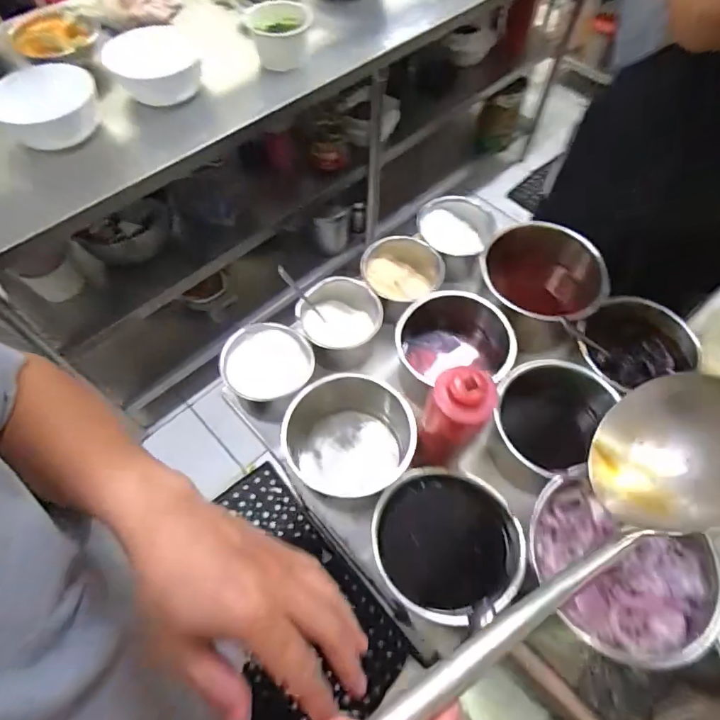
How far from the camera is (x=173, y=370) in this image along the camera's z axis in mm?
1279

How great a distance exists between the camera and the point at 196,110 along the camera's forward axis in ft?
2.83

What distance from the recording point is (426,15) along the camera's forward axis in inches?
38.46

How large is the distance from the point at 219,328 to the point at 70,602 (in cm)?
106.6

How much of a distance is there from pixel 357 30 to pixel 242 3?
25.8 cm

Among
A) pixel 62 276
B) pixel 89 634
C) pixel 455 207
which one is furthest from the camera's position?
pixel 62 276

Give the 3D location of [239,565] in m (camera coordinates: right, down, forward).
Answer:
(-0.070, 0.120, 0.270)

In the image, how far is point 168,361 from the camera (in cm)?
128.2

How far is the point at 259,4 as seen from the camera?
87.9cm

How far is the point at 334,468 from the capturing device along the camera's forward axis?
61.5 centimetres

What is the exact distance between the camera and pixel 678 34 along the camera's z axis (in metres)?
0.48

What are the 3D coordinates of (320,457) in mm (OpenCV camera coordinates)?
(-52, 129, 614)

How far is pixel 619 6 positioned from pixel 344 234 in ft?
4.19

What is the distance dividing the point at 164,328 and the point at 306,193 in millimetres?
537

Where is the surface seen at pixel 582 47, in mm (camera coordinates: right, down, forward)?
(849, -1188, 1765)

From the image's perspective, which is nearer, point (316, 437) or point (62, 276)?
point (316, 437)

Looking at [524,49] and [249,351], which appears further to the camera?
[524,49]

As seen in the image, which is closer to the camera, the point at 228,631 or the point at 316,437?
the point at 228,631

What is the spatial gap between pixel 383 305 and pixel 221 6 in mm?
766

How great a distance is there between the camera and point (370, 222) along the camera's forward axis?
142.7 cm

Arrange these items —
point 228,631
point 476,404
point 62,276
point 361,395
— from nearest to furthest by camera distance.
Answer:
1. point 228,631
2. point 476,404
3. point 361,395
4. point 62,276

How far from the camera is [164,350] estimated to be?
128.0cm

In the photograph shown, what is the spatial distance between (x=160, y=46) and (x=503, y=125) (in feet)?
3.40
